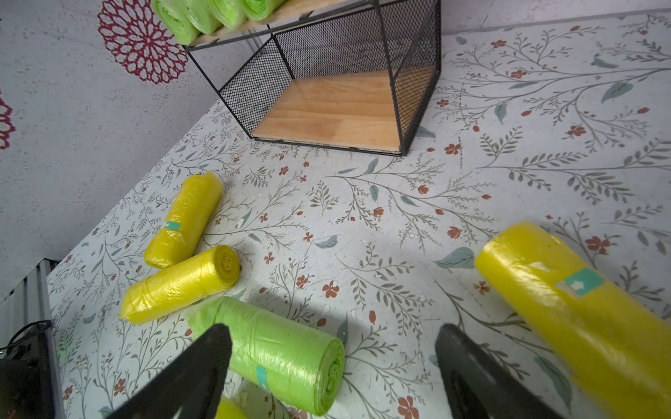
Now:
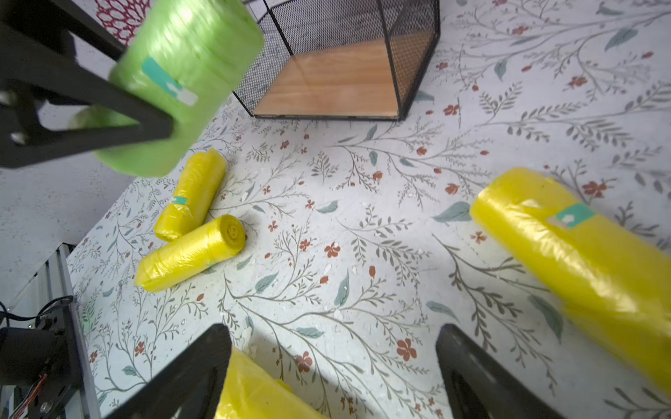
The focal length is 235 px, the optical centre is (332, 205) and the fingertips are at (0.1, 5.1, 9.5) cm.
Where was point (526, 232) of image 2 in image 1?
[534, 294]
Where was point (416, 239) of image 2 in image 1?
[418, 284]
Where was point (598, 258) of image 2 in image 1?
[611, 334]
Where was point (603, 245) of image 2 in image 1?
[615, 319]
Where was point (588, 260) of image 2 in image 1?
[600, 334]
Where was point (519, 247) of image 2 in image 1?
[527, 308]
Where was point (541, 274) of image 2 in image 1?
[551, 340]
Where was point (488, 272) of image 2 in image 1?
[492, 327]
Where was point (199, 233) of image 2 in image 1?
[191, 264]
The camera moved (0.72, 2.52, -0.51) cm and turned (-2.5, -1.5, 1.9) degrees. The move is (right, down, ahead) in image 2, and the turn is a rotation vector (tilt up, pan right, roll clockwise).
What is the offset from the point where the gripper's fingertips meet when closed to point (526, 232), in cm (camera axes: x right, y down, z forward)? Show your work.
Match in image 1: (534, 294)
Lens distortion: small, but non-square pixels can throw off triangulation
Estimated depth ≈ 15.0 cm
Right of the camera = (x − centre x) × depth / focal length = (526 − 332) × 15.0 / 235 = 12.4 cm
Down from the camera = (y − centre y) × depth / focal length = (232 − 205) × 15.0 / 235 = 1.7 cm
Offset = (right, down, depth) − fingertips = (12.4, 1.7, 15.0) − (0.1, 5.1, 9.5) = (12.3, -3.4, 5.5) cm
Between the fingers? no
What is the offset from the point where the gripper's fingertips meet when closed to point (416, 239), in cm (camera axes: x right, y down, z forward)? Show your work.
Match in image 1: (418, 284)
Lens distortion: small, but non-square pixels can throw off triangulation
Estimated depth ≈ 21.6 cm
Right of the camera ≈ 7.7 cm
Down from the camera ≈ 2.9 cm
Offset = (right, down, depth) − fingertips = (7.7, 2.9, 21.6) − (0.1, 5.1, 9.5) = (7.6, -2.2, 12.1) cm
Between the fingers? no
